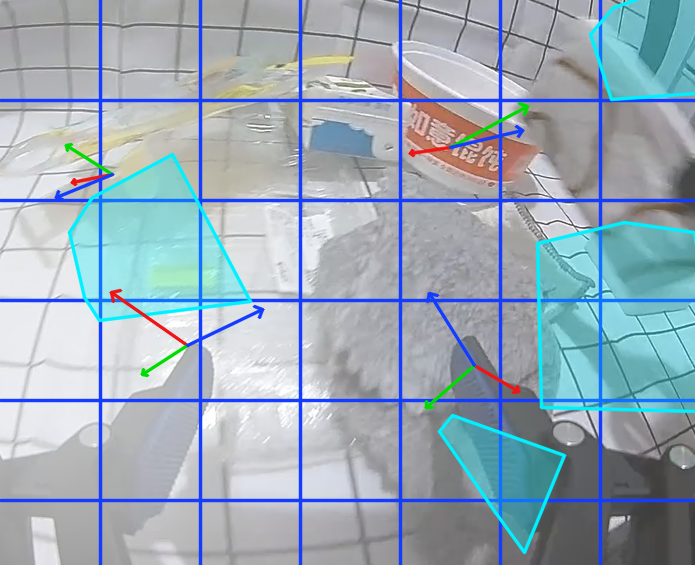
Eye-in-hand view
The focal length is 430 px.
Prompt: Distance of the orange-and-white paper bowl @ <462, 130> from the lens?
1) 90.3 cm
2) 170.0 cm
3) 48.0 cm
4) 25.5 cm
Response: 4) 25.5 cm

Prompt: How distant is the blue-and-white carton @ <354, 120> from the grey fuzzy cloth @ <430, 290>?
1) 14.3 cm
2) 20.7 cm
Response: 1) 14.3 cm

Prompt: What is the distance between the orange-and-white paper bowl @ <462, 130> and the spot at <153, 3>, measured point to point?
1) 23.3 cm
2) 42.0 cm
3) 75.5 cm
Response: 1) 23.3 cm

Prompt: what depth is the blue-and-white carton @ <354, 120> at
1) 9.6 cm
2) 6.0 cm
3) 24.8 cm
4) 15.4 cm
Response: 3) 24.8 cm

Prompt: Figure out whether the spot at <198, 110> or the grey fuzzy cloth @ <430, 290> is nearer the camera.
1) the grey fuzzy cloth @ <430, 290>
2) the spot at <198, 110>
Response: 1) the grey fuzzy cloth @ <430, 290>

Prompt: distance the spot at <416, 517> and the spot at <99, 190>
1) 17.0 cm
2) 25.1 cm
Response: 2) 25.1 cm

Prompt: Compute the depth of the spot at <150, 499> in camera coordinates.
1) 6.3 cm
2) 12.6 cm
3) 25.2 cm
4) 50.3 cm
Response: 1) 6.3 cm

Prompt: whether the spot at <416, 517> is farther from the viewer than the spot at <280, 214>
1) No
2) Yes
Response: 1) No

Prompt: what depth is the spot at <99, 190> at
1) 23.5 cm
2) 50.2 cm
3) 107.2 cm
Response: 1) 23.5 cm

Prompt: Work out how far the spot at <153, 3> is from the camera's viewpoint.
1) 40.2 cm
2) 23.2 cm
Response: 2) 23.2 cm

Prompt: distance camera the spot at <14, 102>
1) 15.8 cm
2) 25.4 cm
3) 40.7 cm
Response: 2) 25.4 cm

